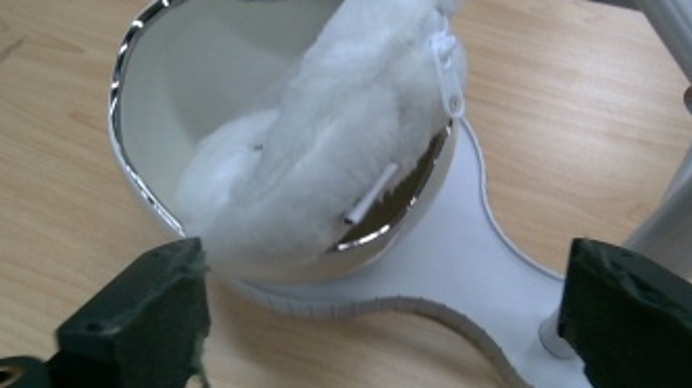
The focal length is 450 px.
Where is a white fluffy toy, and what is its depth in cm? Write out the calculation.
Position in the image: (288, 165)
Opposite edges: (290, 78), (394, 184)
Apparent size = √((394 - 290)² + (184 - 78)²) = 148 px
True size ≈ 4.2 cm
Depth = focal length × true size / apparent size = 450 × 4.2 / 148 = 12.8 cm
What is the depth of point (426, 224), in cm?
22.9
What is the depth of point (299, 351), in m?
0.21
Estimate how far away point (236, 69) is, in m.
0.19
